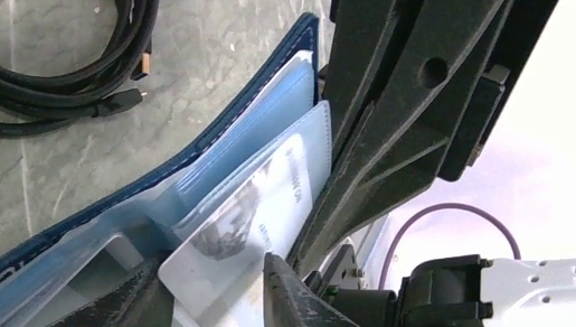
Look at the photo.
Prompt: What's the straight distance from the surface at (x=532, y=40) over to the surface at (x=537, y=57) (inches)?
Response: Around 17.9 inches, point to point.

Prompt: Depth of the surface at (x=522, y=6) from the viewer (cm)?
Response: It's 17.9 centimeters away.

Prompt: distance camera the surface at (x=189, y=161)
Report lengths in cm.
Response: Looks like 12.9 centimeters.

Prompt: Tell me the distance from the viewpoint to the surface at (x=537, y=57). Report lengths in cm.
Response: Around 58.5 centimeters.

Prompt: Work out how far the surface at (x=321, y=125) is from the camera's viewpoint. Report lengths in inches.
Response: 6.0 inches.

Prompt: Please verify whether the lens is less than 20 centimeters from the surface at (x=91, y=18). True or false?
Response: false

